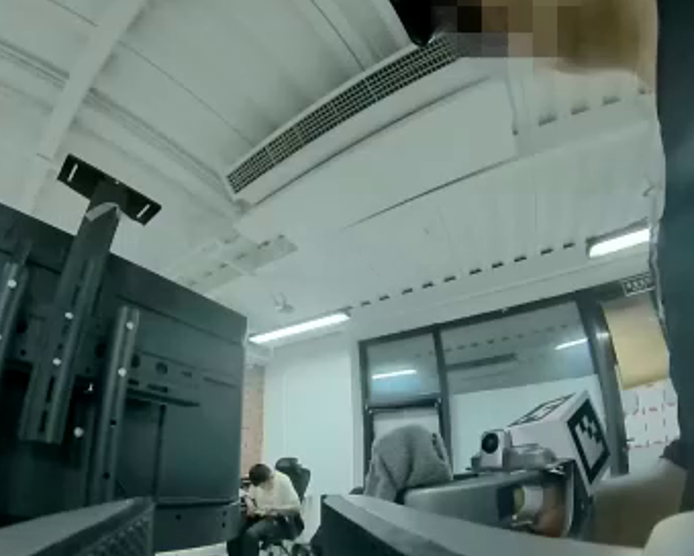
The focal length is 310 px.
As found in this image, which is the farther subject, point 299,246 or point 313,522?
point 313,522

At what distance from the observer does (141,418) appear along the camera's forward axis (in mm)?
522

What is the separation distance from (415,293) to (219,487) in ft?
10.84

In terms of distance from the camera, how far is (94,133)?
1.40m

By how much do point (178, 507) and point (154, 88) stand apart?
186.4 cm

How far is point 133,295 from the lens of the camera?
2.073 ft

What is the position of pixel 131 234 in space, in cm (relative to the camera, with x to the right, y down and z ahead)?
(-169.2, -44.2, 212.7)

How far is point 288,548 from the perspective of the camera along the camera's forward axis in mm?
2266

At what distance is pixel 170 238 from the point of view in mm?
2285

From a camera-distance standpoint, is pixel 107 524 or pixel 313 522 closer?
pixel 107 524

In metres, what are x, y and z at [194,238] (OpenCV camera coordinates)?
(-1.208, -0.371, 2.344)

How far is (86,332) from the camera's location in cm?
42.2

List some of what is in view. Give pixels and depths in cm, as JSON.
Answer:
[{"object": "stand", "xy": [64, 326], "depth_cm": 38.4}]

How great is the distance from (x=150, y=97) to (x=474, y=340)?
375.6 centimetres

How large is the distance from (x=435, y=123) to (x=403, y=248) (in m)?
1.50

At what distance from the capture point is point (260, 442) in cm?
373.6

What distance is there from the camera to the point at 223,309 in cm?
92.2
